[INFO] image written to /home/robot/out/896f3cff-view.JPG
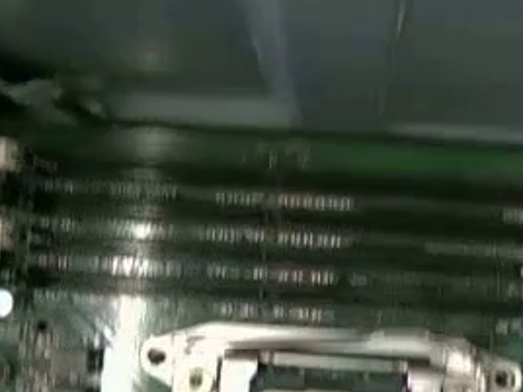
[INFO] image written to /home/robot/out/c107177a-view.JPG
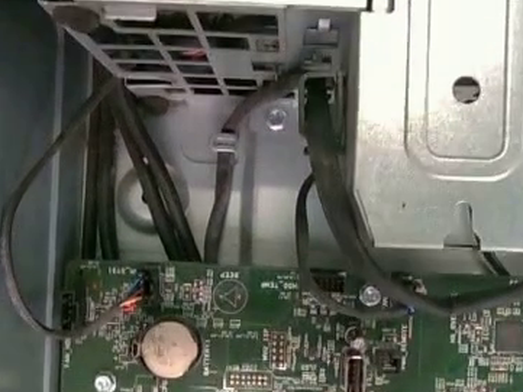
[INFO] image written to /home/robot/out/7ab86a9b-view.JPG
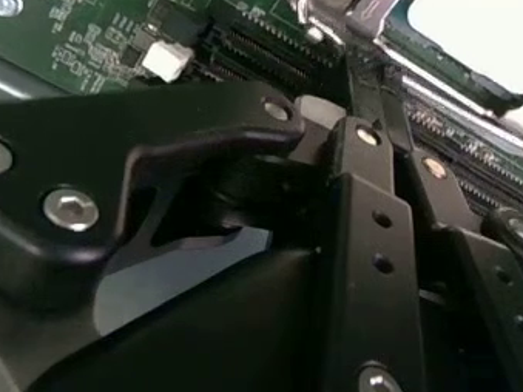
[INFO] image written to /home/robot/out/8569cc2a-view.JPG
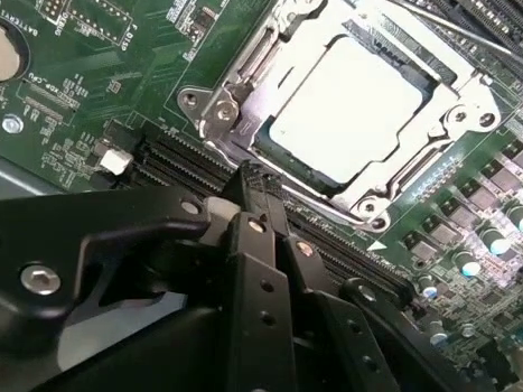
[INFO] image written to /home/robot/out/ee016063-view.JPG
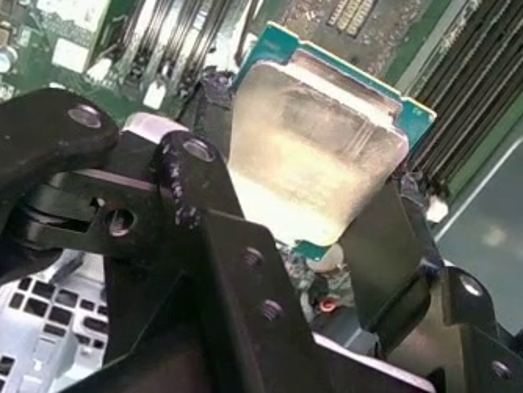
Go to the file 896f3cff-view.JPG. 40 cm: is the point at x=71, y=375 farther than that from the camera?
No.
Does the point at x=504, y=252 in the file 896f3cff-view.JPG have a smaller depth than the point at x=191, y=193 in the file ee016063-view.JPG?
No.
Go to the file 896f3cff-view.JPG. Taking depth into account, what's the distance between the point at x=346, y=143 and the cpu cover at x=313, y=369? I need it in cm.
About 6.2 cm.
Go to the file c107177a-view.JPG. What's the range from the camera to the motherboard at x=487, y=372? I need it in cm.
About 20.0 cm.
